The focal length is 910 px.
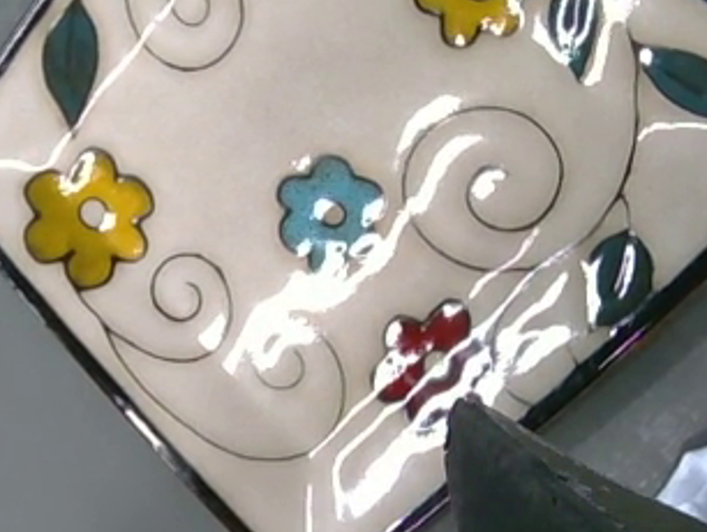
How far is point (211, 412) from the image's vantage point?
0.297m

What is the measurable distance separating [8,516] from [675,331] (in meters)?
0.248

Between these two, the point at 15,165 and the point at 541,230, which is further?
the point at 15,165

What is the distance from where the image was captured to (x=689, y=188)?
0.847ft

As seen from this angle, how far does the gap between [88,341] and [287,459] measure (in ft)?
0.261

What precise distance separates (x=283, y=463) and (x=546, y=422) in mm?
83

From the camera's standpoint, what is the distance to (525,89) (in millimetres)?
271

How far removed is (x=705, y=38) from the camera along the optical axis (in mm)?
254

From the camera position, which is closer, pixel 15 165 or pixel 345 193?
pixel 345 193

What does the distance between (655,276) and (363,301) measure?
0.274 feet

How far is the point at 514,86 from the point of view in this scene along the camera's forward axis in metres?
0.272

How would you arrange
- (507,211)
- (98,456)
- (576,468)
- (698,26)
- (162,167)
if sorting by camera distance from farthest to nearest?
(98,456)
(162,167)
(507,211)
(698,26)
(576,468)

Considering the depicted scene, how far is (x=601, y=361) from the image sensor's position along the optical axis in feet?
0.864

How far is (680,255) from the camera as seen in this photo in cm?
25.9

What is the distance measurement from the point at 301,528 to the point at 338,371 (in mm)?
52

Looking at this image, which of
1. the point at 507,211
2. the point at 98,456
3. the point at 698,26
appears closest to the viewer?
the point at 698,26

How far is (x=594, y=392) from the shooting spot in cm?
28.1

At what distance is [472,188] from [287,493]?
0.369 ft

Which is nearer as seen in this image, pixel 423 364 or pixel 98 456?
pixel 423 364

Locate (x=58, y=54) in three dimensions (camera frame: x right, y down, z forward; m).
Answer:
(-0.101, -0.073, 0.304)

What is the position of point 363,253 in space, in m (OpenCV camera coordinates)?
(0.003, -0.004, 0.286)

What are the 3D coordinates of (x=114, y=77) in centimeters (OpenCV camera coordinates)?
(-8.1, -6.4, 30.2)

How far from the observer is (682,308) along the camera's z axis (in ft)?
0.897
